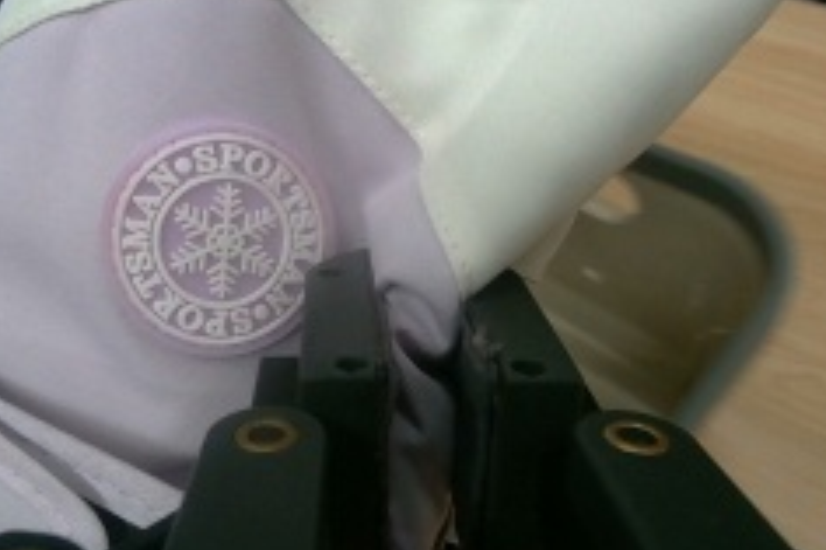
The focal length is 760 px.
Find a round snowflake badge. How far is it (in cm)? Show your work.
Location: (218, 239)
Edges: (178, 338), (250, 133)
Apparent span = sqrt((250 - 178)^2 + (338 - 133)^2) = 217 px
True span ≈ 2.7 cm
Depth = focal length * true span / apparent span = 760 * 2.7 / 217 = 9.5 cm
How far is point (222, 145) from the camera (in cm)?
9.5
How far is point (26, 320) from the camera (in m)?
0.097
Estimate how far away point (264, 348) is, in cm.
9.8
